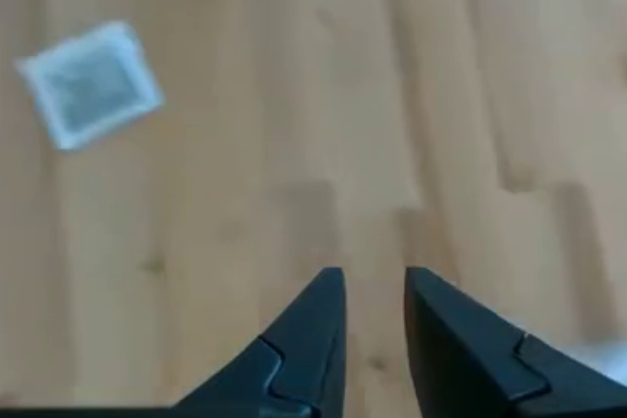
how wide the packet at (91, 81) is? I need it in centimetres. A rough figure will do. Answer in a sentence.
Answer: Edge to edge, the packet at (91, 81) spans 6 centimetres.
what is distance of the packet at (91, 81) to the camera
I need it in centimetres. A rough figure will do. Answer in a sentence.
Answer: The depth at the packet at (91, 81) is 28 centimetres.
